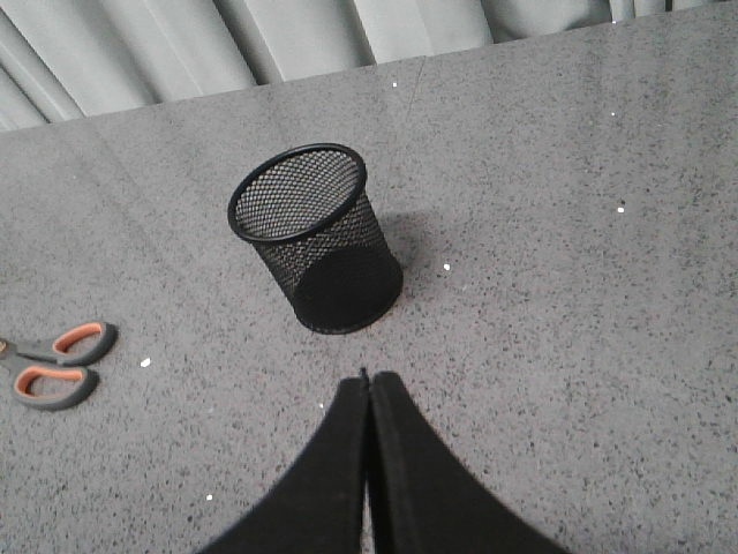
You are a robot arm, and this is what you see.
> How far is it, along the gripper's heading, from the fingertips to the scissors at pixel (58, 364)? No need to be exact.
roughly 29 centimeters
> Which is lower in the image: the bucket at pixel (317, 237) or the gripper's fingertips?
the gripper's fingertips
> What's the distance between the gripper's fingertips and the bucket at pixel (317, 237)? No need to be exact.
roughly 21 centimeters
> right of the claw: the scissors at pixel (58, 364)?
no
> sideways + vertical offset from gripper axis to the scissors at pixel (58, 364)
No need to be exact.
left 24 centimeters and down 16 centimeters
